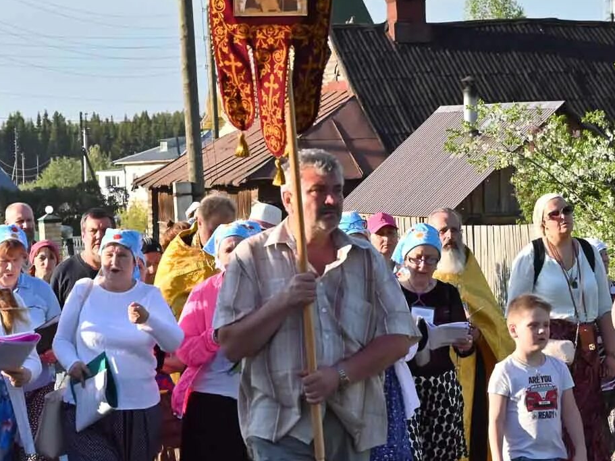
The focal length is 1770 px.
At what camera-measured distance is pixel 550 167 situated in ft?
66.1

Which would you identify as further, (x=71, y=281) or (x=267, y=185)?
(x=267, y=185)

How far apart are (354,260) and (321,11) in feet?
6.40

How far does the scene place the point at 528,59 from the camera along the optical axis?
45.7 meters

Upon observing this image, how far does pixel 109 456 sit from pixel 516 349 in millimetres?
2138

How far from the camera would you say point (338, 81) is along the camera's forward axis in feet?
144

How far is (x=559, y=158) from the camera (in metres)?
20.1

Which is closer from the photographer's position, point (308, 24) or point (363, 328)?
point (363, 328)

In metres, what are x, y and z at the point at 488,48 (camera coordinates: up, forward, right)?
(4.64, 45.75, 4.61)

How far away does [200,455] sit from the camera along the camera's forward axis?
9.05m

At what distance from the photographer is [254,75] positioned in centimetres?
795

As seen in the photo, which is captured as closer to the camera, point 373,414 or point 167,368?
point 373,414

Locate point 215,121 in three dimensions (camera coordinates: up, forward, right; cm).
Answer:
(192, 3129, -162)

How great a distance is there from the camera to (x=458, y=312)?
1005cm

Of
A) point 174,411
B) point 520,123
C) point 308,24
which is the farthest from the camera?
point 520,123

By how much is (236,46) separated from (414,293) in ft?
8.18

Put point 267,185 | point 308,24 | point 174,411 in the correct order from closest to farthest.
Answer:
1. point 308,24
2. point 174,411
3. point 267,185

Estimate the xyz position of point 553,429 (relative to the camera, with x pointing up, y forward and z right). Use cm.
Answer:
(-96, 864, 119)

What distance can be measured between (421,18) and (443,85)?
2162 mm

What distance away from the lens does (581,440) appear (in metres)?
8.67

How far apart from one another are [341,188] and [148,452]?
2.91 meters

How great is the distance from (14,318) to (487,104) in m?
13.8

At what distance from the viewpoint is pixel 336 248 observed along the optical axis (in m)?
6.58
